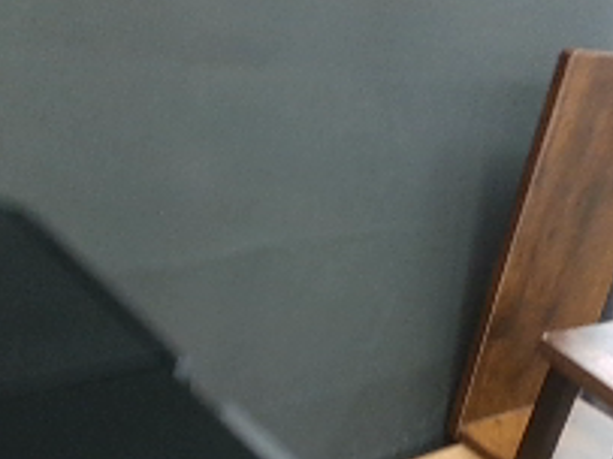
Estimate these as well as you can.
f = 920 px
Question: hey which is further back, the point at column 348, row 321 or the point at column 560, row 315
[1] the point at column 348, row 321
[2] the point at column 560, row 315
Answer: 2

Question: Need depth of the point at column 276, row 137 from the camera.
[1] 634 mm
[2] 380 mm
Answer: 1

Question: Which object lies further away from the lens, the point at column 264, row 188 or the point at column 4, row 243?
[1] the point at column 4, row 243
[2] the point at column 264, row 188
Answer: 2

Question: Give the depth of the point at column 508, row 215 relative to the camera.
[1] 853 mm
[2] 518 mm
[3] 315 mm
Answer: 1

Question: How far is the point at column 110, row 273 from me, looking through this camera?
[1] 570 mm
[2] 1077 mm
Answer: 1

